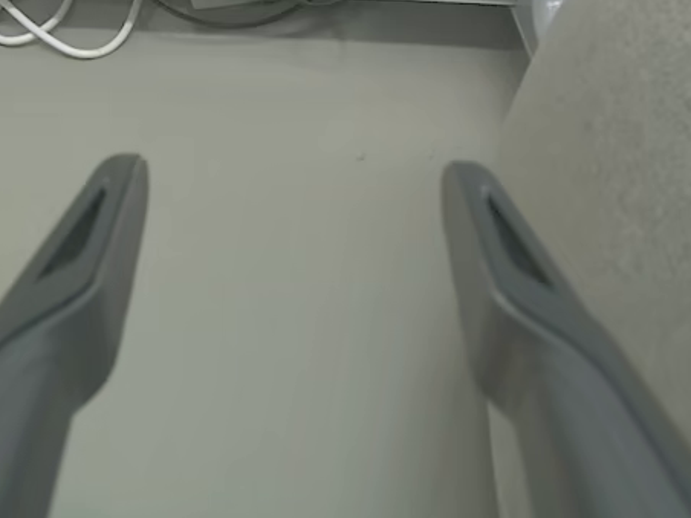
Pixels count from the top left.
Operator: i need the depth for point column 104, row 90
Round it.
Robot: 23 in
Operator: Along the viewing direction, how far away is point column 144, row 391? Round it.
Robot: 17 in
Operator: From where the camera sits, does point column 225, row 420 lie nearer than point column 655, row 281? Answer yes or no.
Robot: No
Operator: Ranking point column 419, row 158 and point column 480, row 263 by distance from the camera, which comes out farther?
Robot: Point column 419, row 158
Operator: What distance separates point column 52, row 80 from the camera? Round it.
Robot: 23 in
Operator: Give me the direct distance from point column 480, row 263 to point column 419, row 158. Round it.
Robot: 19 in
